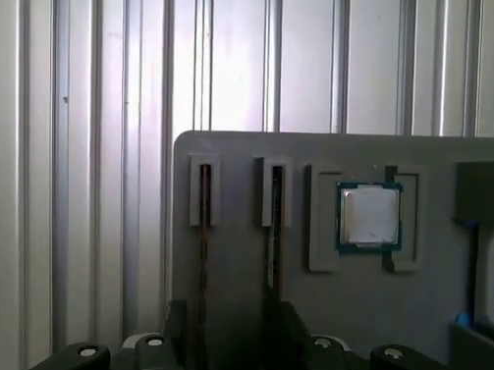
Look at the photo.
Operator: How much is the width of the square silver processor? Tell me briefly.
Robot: Probably around 1.3 in.
